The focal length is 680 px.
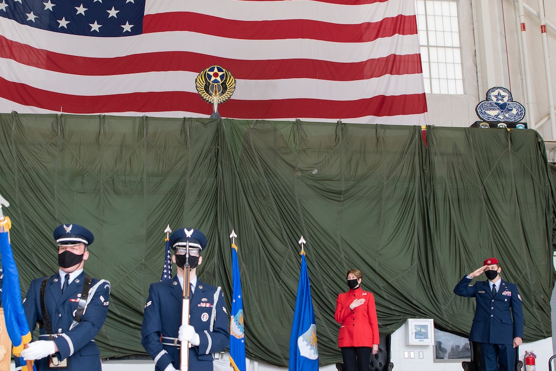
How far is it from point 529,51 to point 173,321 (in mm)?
13479

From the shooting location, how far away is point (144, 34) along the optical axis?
1198 centimetres

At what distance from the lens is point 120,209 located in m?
9.42

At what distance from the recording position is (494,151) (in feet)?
34.6

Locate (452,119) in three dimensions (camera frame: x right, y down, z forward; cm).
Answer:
(368, -138, 1472)

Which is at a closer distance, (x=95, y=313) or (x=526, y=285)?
(x=95, y=313)

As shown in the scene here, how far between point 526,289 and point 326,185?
10.8 ft

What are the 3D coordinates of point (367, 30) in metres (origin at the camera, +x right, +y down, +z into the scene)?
(1.59, -2.78, 12.46)

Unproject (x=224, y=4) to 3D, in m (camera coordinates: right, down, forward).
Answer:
(-0.96, -3.21, 12.20)

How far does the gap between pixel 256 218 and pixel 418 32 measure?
662 centimetres

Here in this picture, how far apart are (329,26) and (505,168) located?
405cm

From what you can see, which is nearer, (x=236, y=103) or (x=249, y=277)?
(x=249, y=277)

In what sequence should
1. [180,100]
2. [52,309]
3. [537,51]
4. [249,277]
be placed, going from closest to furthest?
[52,309] < [249,277] < [180,100] < [537,51]

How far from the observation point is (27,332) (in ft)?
13.2

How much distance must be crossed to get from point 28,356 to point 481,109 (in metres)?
8.95

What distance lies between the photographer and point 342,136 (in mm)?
10244

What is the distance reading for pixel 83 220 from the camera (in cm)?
931

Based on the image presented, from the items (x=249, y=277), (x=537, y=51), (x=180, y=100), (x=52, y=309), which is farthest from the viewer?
(x=537, y=51)

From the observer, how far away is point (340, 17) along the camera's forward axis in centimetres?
1249

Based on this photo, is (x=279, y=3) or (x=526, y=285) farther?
(x=279, y=3)

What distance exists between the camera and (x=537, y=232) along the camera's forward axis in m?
10.4

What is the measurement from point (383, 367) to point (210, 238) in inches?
116

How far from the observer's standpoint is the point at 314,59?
39.7ft
